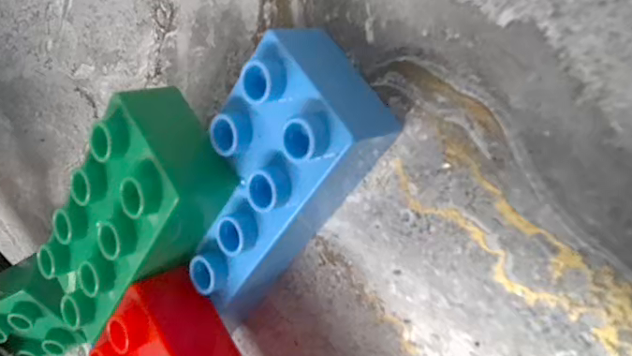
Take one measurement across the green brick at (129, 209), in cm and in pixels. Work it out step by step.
True span ≈ 6.6 cm
Opposite edges: (60, 315), (193, 113)
Apparent span = sqrt((193 - 60)^2 + (315 - 113)^2) = 242 px
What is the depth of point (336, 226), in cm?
15.7
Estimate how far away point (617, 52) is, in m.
0.109
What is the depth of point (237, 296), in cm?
15.6
